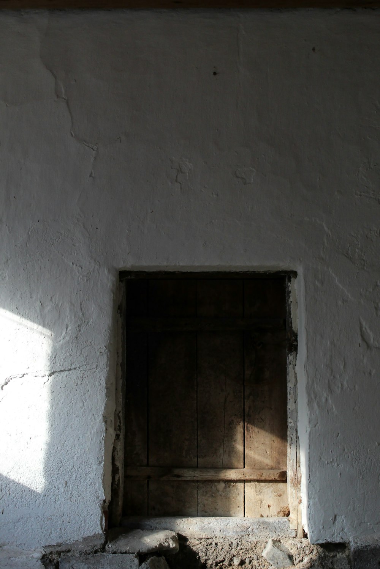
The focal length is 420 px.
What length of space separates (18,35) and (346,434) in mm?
2184

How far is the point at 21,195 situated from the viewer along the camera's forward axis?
70.6 inches

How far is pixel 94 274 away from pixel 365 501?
54.8 inches

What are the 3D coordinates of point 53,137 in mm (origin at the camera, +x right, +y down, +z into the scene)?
(-586, -632, 1812)

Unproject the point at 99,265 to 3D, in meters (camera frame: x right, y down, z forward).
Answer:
(-0.37, -0.08, 1.74)

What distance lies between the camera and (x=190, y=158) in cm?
179

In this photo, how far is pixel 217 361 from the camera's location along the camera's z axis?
1.95 metres

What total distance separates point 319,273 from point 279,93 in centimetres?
79

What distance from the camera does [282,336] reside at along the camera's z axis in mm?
1950

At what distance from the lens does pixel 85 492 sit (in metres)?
1.66

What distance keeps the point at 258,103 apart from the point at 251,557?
1.86m

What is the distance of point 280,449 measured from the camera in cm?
192

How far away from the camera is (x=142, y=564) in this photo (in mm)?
1617

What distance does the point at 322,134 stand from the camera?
1.78 metres

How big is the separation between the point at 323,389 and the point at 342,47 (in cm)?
145

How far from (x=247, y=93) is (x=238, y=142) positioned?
22 centimetres

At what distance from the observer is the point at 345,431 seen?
166 cm

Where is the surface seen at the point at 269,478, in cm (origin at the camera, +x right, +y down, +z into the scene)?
(36, 87, 189)
